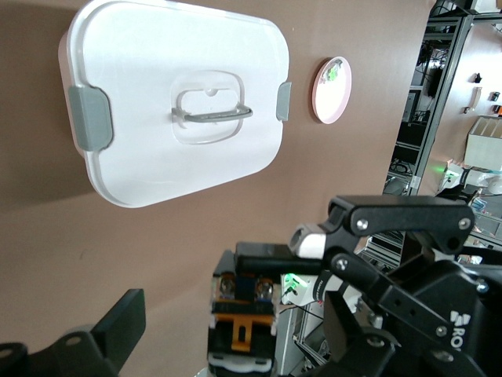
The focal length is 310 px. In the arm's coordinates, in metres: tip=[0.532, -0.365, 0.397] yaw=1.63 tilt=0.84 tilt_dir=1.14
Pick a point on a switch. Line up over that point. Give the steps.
Switch: pixel (243, 322)
Where the gripper would land: (234, 306)
Offset right in the picture ≈ -0.003 m
Offset up in the picture ≈ -0.002 m
Picture right, in the arm's axes = (cos(yaw), sin(yaw)) = (cos(1.63), sin(1.63)) = (-0.059, 0.998)
Picture up, in the arm's axes = (-sin(yaw), cos(yaw)) = (-0.998, -0.059)
Move = offset right * picture right + offset up * picture up = -0.003 * (-0.059, 0.998) + (-0.002) * (-0.998, -0.059) = (0.002, -0.003) m
Target = tip + move = (0.532, -0.365) + (0.002, -0.003) = (0.534, -0.368) m
Distance to move = sqrt(0.002^2 + (-0.003)^2) = 0.004 m
Lined up already (within 0.02 m)? 0.004 < 0.02, so yes
